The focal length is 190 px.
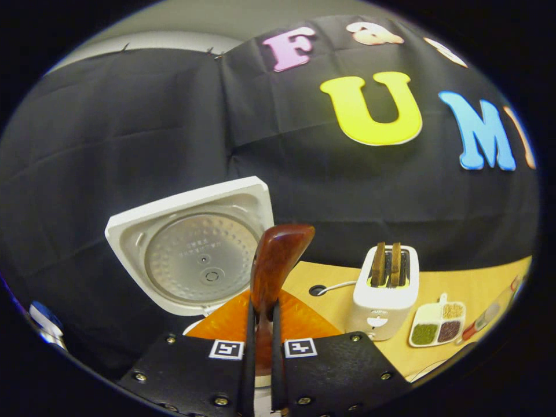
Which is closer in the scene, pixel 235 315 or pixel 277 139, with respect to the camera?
pixel 235 315

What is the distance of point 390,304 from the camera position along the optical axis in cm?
23.8

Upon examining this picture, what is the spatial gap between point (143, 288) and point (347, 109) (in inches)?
30.42

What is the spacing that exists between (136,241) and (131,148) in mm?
720

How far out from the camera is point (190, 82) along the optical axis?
0.754m

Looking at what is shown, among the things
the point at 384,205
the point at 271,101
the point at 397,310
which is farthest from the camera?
the point at 271,101

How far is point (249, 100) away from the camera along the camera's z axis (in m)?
0.763

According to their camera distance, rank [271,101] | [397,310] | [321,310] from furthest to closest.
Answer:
1. [271,101]
2. [321,310]
3. [397,310]

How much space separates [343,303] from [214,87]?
132.6 cm

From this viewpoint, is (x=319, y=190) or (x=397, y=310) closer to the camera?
(x=397, y=310)

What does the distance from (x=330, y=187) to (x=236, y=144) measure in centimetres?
52.9

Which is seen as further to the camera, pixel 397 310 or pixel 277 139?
pixel 277 139

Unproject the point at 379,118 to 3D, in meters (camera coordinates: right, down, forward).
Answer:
(0.352, -0.343, 0.495)

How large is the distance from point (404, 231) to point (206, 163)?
936 millimetres

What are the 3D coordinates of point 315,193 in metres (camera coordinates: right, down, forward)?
(0.147, -0.065, 0.715)

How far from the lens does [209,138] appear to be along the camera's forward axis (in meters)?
0.871

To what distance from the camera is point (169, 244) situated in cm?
21.5

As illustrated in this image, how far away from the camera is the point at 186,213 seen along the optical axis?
0.709 feet

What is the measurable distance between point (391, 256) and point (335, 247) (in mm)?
418

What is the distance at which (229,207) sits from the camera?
24.8 centimetres

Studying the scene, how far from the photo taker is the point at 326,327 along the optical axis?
82 millimetres

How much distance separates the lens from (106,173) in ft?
1.758

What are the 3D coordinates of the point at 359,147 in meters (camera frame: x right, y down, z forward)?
(0.286, -0.235, 0.573)
